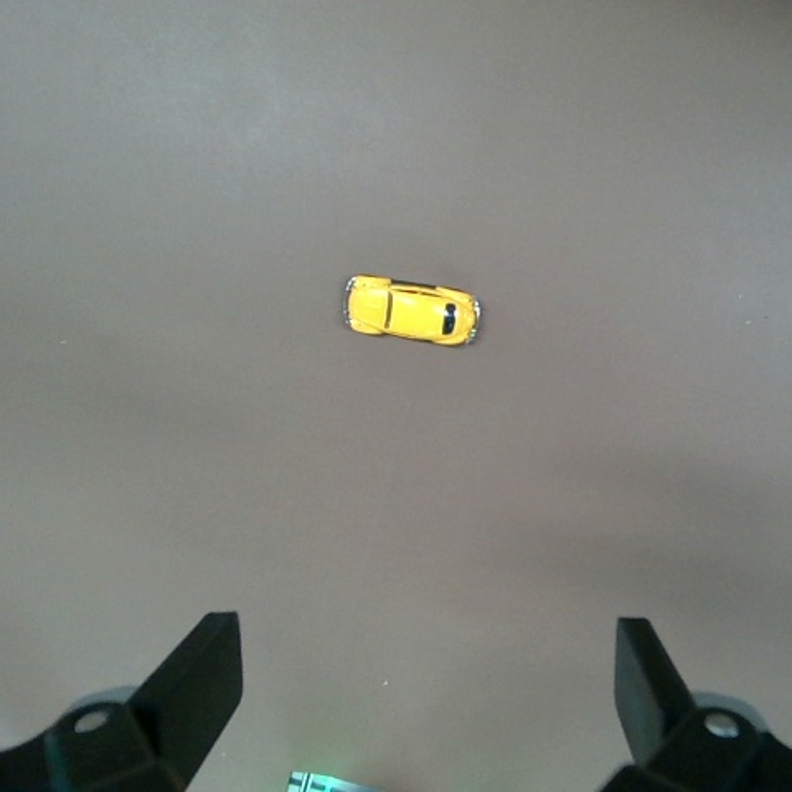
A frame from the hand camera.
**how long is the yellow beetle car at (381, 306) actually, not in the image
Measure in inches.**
4.3 in

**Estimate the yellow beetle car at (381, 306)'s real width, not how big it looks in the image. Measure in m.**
0.048 m

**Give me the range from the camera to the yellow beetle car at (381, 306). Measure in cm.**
51.7 cm

